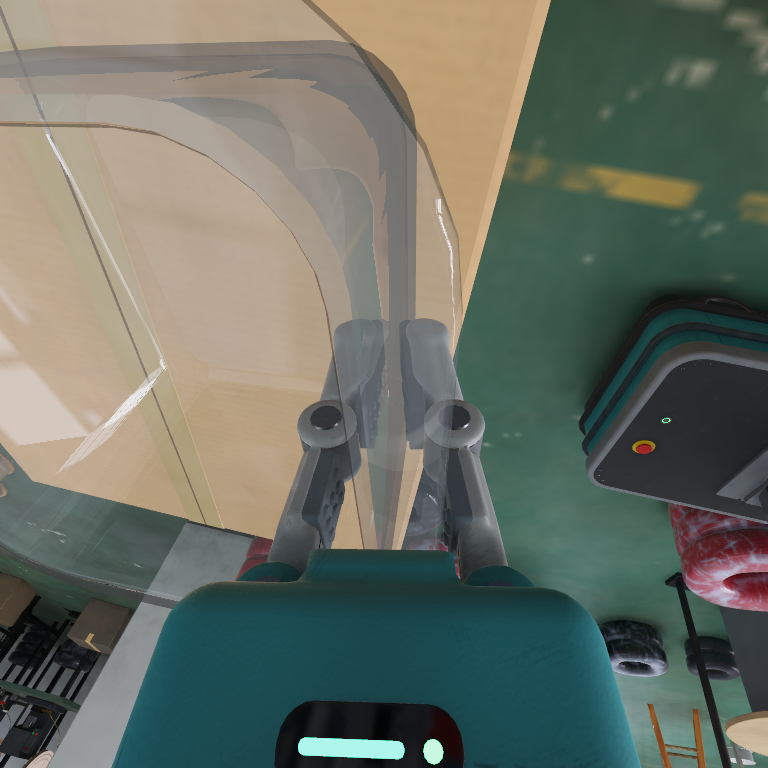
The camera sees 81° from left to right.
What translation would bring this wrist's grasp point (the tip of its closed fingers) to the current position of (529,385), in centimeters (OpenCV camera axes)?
(43.8, 0.9, 122.8)

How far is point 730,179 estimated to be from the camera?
88.0 cm

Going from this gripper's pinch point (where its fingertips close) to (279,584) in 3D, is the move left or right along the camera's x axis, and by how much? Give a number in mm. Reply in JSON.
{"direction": "left", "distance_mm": 17}

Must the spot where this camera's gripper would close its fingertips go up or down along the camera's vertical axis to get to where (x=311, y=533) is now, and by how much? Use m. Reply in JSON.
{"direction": "down", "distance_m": 0.032}

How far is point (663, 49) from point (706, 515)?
1255mm

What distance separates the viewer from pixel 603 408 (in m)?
1.17

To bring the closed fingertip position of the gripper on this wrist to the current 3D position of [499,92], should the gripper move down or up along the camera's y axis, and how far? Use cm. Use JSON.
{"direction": "up", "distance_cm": 11.0}

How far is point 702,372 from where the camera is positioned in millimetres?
882

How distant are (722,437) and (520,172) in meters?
0.73

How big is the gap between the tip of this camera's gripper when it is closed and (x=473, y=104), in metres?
0.13

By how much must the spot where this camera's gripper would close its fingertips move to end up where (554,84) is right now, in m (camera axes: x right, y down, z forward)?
(0.316, -0.555, 0.713)

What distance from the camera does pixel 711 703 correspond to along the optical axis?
1.59 m

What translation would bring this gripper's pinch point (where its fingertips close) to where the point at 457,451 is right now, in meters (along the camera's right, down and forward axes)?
(0.012, 0.018, -0.031)

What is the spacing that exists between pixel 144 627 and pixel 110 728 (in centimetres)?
39.2

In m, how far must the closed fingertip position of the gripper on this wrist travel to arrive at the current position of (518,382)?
1.29

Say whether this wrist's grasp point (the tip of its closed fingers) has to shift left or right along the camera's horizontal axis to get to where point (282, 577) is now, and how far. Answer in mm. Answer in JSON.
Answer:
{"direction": "left", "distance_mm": 19}

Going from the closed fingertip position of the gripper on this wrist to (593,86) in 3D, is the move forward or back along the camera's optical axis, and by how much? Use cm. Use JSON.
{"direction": "forward", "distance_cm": 70.3}

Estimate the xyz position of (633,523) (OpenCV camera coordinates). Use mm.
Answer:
(963, 538, 1720)

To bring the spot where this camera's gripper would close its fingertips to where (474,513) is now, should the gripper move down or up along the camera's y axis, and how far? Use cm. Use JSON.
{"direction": "down", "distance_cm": 2.8}

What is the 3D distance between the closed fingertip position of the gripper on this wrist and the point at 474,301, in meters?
1.11
